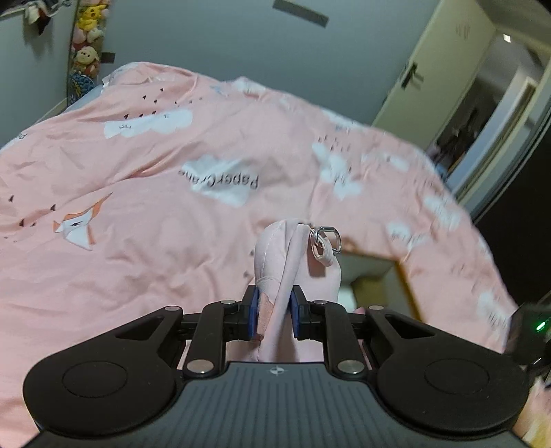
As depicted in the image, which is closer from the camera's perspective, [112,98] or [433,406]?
[433,406]

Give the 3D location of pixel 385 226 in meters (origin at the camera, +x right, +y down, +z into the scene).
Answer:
(0.263, -0.009, 0.586)

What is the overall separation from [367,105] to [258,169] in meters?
1.805

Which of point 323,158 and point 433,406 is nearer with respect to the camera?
point 433,406

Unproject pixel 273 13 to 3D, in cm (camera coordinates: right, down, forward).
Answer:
(-2.3, -145.7, 127.6)

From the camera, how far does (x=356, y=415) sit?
44 mm

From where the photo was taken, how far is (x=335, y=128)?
0.895 m

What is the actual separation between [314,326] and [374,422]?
0.195ft

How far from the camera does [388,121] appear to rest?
190.8cm

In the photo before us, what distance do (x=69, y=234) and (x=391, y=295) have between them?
18.64 inches

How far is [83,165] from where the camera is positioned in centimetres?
34.3

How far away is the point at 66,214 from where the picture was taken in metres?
0.287

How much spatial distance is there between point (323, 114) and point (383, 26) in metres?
1.268

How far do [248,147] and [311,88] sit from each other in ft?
5.072

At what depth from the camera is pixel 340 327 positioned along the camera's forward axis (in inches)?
3.19

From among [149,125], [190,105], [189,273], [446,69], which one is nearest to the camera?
[189,273]

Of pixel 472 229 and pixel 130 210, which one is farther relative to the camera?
pixel 472 229

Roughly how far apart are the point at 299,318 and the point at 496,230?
83.26 inches

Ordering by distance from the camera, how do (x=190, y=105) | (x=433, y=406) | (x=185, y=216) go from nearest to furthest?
1. (x=433, y=406)
2. (x=185, y=216)
3. (x=190, y=105)

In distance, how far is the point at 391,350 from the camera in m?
0.066

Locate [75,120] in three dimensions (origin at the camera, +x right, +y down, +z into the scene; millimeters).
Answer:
(-446, -244, 398)

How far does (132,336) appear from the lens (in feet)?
0.240

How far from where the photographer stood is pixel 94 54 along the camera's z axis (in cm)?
108.8
